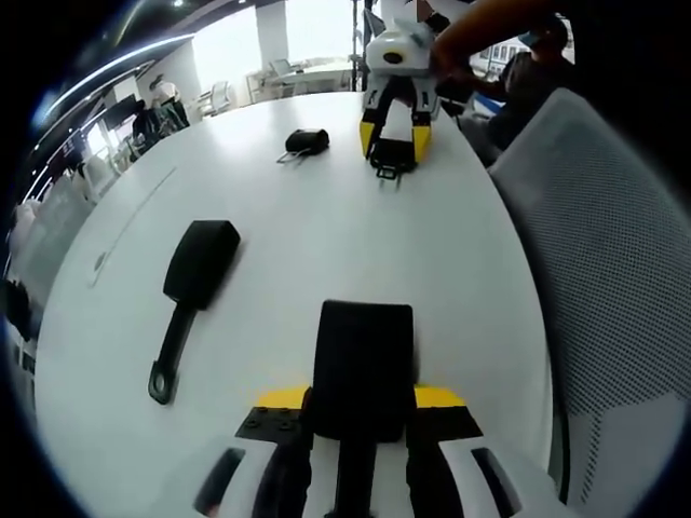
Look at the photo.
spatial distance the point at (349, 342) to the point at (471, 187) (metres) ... 0.23
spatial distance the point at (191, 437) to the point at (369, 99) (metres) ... 0.39
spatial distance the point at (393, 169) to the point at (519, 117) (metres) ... 0.88
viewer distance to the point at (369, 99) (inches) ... 9
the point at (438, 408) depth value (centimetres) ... 8
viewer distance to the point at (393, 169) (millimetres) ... 233
